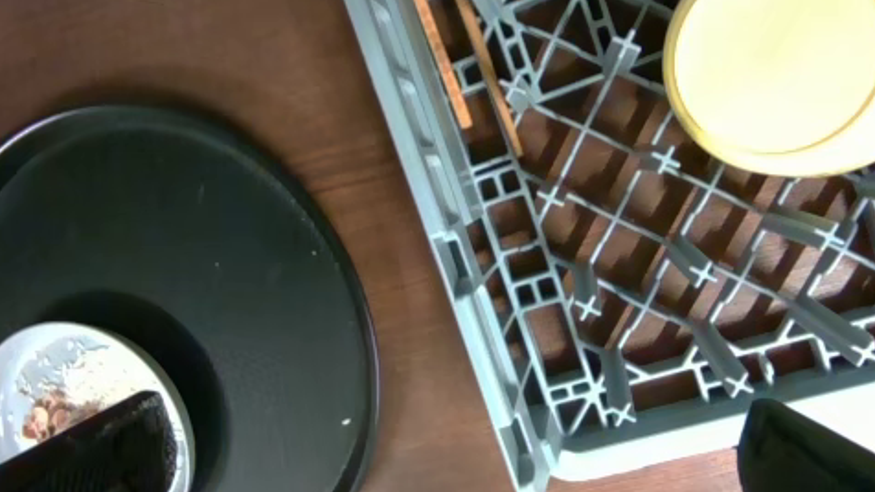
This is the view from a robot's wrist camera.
[request] in this photo, which way does the bowl located at (x=817, y=37) have to slide to end up at the chopsticks located at (x=473, y=26): right or left?
[reply] left
[request] Which side is the rack located at (x=445, y=232) on compared to the bowl located at (x=817, y=37) in the image, right or left?
[reply] left
[request] In the image, to move the bowl located at (x=817, y=37) to the rack located at (x=445, y=232), is the direction down or up?
[reply] down
[request] As seen in the frame, should the rack located at (x=445, y=232) be carried up or down to reach the chopsticks located at (x=473, y=26)?
[reply] up
[request] Hey, can you tell me whether the bowl located at (x=817, y=37) is closer to the camera or farther from it than the chopsticks located at (x=473, y=26)?
[reply] closer
